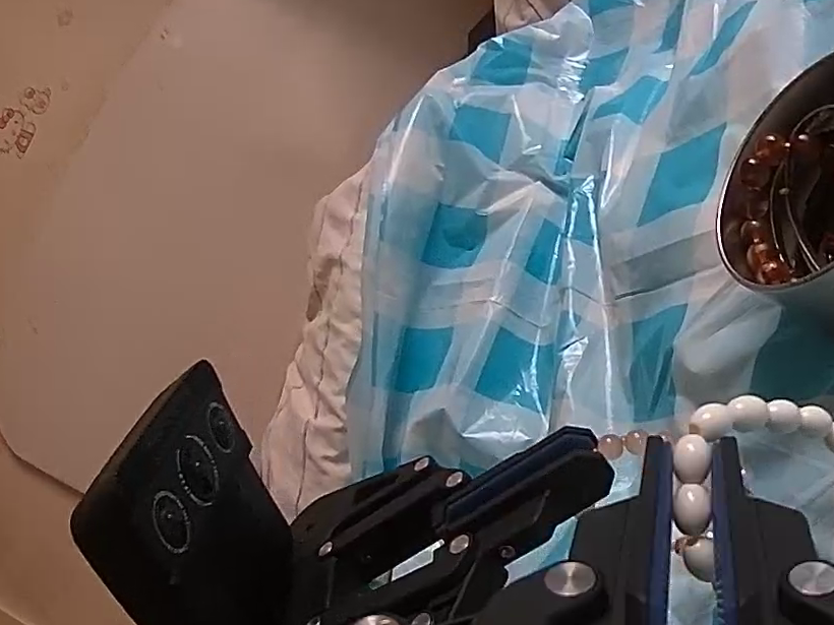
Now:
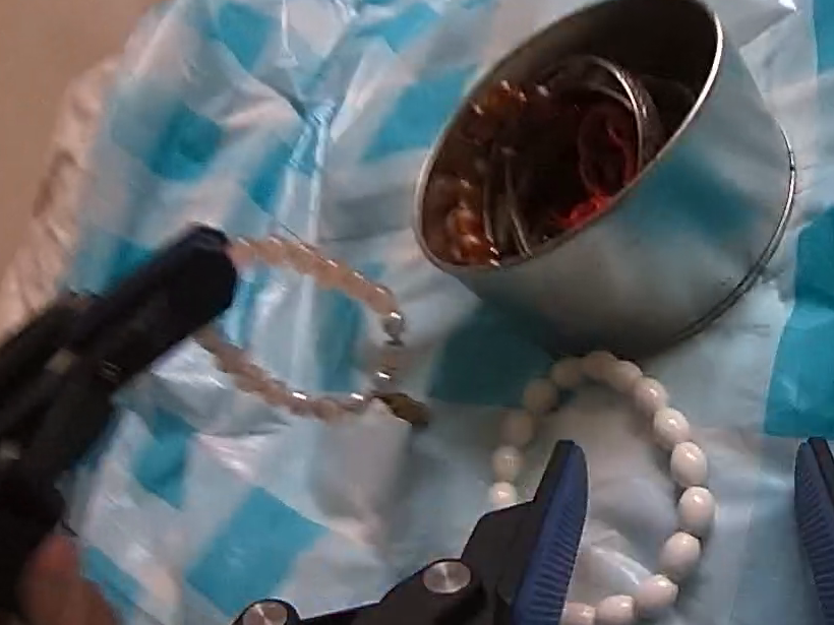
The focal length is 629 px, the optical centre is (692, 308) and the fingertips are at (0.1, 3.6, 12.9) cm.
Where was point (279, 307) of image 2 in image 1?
[582, 358]
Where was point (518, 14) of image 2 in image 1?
[749, 73]
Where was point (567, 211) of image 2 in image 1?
out of view
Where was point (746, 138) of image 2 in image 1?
out of view
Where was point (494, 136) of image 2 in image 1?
[770, 181]
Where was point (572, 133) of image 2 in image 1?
out of view
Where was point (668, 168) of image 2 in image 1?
out of view
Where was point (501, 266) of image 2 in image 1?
[802, 283]
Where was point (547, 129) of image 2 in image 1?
[813, 167]
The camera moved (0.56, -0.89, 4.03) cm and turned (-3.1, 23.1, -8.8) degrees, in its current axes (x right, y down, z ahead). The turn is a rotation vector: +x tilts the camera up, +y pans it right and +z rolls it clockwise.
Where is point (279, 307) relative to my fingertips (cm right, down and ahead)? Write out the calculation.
Match in image 1: (582, 358)
Lens distortion: too large to triangulate
Estimated depth ≈ 26.3 cm
Right of the camera ≈ -20.5 cm
Down from the camera ≈ 0.0 cm
From the fingertips = (right, down, depth) − fingertips = (-20.5, 0.0, 26.3) − (0.1, 3.6, 12.9) = (-20.6, -3.6, 13.4) cm
Would closing now pinch that exact spot? no
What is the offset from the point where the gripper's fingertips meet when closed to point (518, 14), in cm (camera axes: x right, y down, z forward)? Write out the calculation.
Match in image 1: (749, 73)
Lens distortion: too large to triangulate
Estimated depth ≈ 26.9 cm
Right of the camera ≈ -8.3 cm
Down from the camera ≈ -14.1 cm
From the fingertips = (right, down, depth) − fingertips = (-8.3, -14.1, 26.9) − (0.1, 3.6, 12.9) = (-8.4, -17.7, 14.0) cm
Would closing now pinch that exact spot? no
